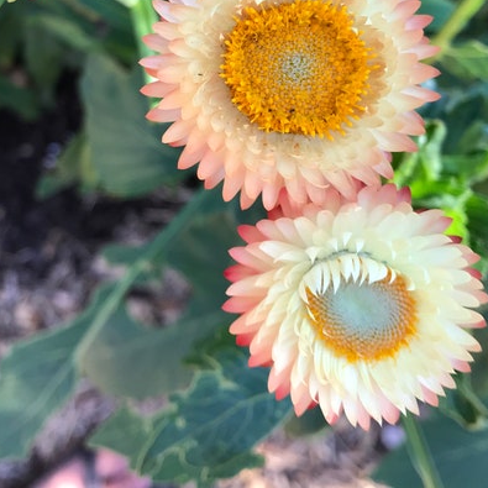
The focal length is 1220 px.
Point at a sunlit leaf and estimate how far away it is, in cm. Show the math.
Position in the image: (201, 424)
Edge pixels: (93, 444), (286, 399)
Span in the image = sqrt((286 - 93)^2 + (444 - 399)^2) = 198 px
Real span: about 4.4 cm
Depth = focal length * real span / span in the image = 1220 * 4.4 / 198 = 27.1 cm
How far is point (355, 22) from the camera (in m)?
0.23
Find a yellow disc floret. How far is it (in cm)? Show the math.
Position in the image: (297, 67)
Edge pixels: (224, 43), (366, 89)
Span in the image = sqrt((366 - 224)^2 + (89 - 43)^2) = 149 px
Real span: about 2.8 cm
Depth = focal length * real span / span in the image = 1220 * 2.8 / 149 = 22.9 cm
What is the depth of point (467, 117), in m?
0.28
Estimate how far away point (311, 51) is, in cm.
23.4
